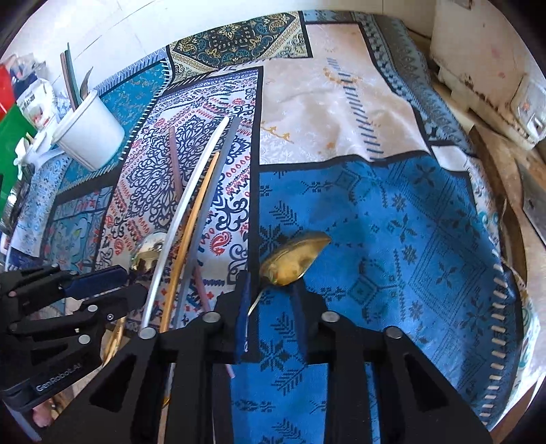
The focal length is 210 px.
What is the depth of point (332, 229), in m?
0.131
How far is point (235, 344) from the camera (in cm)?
6.8
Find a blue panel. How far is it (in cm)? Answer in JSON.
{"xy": [392, 239], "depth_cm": 11.9}
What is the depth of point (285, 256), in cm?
11.6
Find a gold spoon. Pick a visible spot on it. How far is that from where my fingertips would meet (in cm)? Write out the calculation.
Where the fingertips would meet: pixel (268, 283), depth ~ 12.9 cm
Gold spoon: pixel (293, 260), depth ~ 11.5 cm
Forward = object depth - fingertip depth = 11.5 - 12.9 = -1.4 cm
Right of the fingertips ~ 1.4 cm
Down from the fingertips ~ -1.8 cm
Straight-line distance = sqrt(forward**2 + right**2 + down**2) = sqrt((-1.4)**2 + 1.4**2 + (-1.8)**2) = 2.7 cm
